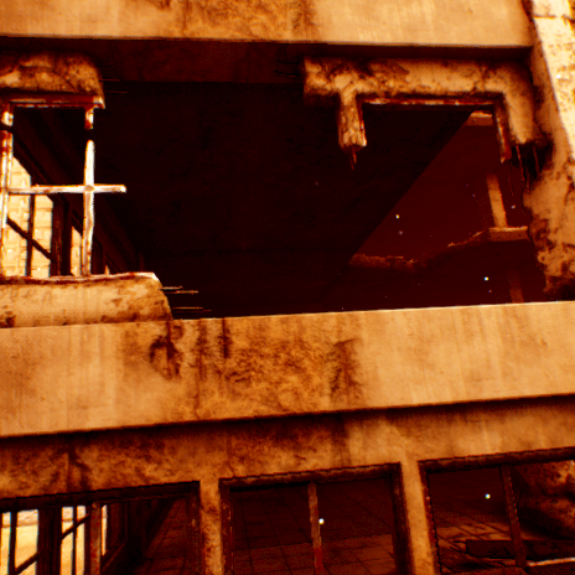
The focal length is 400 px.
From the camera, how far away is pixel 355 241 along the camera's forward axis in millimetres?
8443

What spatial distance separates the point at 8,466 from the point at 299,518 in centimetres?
741

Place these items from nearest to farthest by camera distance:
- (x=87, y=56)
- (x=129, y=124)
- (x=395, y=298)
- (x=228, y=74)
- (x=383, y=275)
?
1. (x=87, y=56)
2. (x=228, y=74)
3. (x=129, y=124)
4. (x=383, y=275)
5. (x=395, y=298)

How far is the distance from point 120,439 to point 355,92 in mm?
3345

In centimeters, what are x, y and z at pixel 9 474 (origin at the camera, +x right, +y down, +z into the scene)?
(-177, 118, 232)

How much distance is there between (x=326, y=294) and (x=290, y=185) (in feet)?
21.4

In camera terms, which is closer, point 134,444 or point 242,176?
point 134,444

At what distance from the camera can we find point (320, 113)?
186 inches

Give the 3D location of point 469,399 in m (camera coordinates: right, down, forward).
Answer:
(1.26, 0.79, 2.80)

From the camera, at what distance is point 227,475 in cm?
252

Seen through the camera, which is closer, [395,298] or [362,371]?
[362,371]

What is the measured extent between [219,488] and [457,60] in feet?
13.6

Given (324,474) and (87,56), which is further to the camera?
(87,56)

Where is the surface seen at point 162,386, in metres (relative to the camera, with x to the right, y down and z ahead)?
(-0.82, 0.65, 2.51)

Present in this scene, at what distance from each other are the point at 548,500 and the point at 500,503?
2203mm

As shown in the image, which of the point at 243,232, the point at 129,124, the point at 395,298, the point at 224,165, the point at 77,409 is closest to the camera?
the point at 77,409

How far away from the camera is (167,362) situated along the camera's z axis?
2561 mm

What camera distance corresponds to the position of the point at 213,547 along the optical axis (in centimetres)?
238

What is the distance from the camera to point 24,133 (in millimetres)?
3694

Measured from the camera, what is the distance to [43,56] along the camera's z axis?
10.7 ft

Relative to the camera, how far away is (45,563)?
3.52m

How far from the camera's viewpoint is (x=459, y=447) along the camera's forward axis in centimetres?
281

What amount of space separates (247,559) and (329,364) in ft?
17.5
